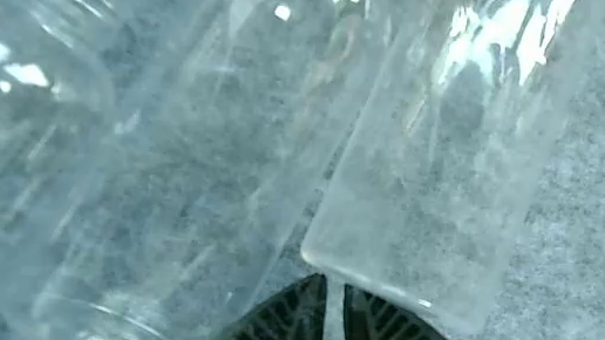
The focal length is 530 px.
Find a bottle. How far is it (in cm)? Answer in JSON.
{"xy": [420, 216], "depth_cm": 13.5}
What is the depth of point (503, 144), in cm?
14.1
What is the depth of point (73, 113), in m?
0.123
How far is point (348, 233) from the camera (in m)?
0.132
